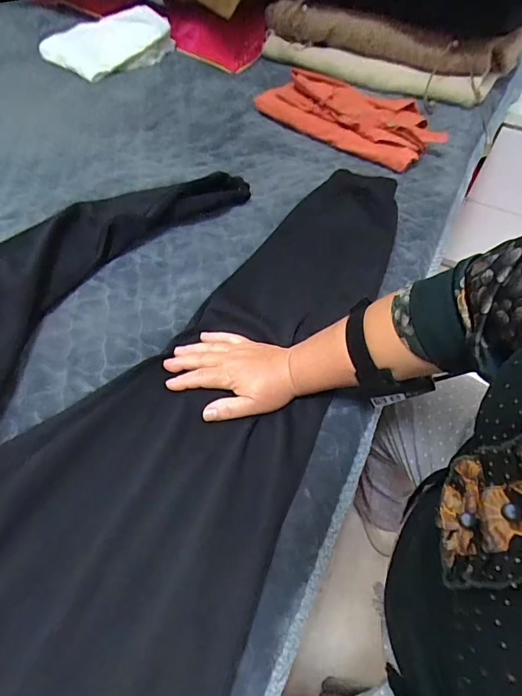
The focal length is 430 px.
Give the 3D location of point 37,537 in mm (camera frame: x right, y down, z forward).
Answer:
(-183, 155, 345)

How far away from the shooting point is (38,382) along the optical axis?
0.45 meters

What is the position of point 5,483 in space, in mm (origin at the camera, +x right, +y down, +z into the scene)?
(-225, 119, 371)

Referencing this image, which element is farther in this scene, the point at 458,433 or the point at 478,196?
the point at 478,196

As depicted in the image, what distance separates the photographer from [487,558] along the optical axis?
0.21 m

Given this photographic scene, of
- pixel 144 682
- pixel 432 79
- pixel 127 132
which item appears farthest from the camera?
pixel 432 79

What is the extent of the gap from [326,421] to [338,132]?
2.000 ft

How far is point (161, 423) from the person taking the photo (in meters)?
0.44

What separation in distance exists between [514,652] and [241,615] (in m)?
0.23

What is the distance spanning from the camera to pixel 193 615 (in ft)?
1.09

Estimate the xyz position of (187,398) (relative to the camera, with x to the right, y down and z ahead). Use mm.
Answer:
(-80, 55, 462)

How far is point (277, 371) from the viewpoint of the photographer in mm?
457

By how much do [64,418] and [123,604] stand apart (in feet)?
0.61

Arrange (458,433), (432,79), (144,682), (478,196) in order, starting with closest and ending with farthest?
(144,682) < (458,433) < (432,79) < (478,196)

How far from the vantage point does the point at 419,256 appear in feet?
2.14

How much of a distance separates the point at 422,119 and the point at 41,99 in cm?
74.9

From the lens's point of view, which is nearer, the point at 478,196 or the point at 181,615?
the point at 181,615

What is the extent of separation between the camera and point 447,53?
914 millimetres

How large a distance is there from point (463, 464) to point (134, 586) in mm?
265

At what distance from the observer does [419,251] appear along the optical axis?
0.66 meters

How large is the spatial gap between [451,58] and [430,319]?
0.87 metres

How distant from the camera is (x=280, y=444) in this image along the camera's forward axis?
0.43 meters

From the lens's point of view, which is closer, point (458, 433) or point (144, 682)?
point (144, 682)
